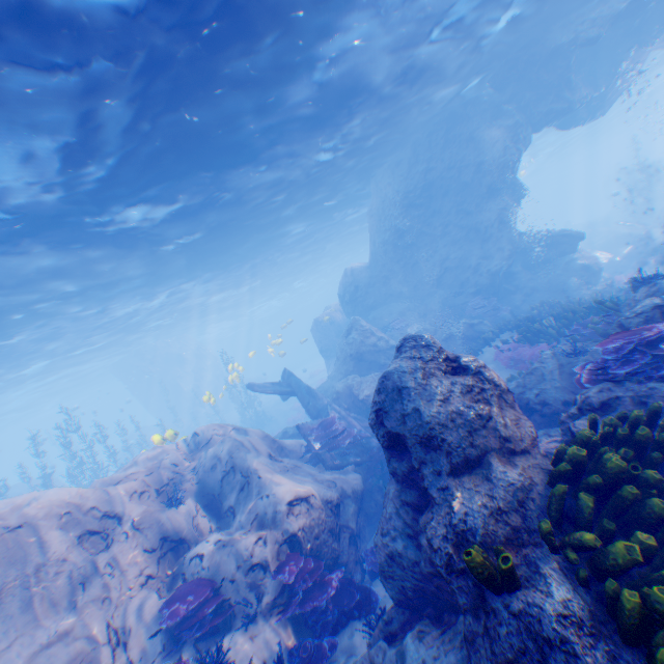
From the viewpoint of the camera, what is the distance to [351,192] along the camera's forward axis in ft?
73.3

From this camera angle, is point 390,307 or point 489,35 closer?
point 489,35

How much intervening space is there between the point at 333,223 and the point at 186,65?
66.2 feet

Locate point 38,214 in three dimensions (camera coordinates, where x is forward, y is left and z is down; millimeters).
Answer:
(10648, 9401, -3777)

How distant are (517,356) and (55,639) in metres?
13.8

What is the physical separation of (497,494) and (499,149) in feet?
58.9

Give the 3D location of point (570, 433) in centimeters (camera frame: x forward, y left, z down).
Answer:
(481, -345, 147)

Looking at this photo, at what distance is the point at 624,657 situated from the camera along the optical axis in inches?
99.8

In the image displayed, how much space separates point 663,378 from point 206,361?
48244 millimetres

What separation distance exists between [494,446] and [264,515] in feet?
18.9

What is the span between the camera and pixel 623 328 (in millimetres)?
6156

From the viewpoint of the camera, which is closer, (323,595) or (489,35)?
(323,595)

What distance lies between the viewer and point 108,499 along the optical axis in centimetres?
789

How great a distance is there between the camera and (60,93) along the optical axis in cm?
735

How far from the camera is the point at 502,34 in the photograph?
12930 millimetres

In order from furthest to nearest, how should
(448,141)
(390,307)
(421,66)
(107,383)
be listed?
1. (107,383)
2. (390,307)
3. (448,141)
4. (421,66)

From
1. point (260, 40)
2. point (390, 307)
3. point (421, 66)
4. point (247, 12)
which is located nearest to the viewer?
point (247, 12)

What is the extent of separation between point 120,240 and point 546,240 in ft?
71.3

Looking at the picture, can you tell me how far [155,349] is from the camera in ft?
139

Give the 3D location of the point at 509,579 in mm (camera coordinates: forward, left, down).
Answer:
(3033, -1626, 2261)

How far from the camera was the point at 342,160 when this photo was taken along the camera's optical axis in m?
17.1

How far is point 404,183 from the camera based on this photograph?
19.5 m

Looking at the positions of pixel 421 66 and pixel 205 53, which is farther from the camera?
pixel 421 66
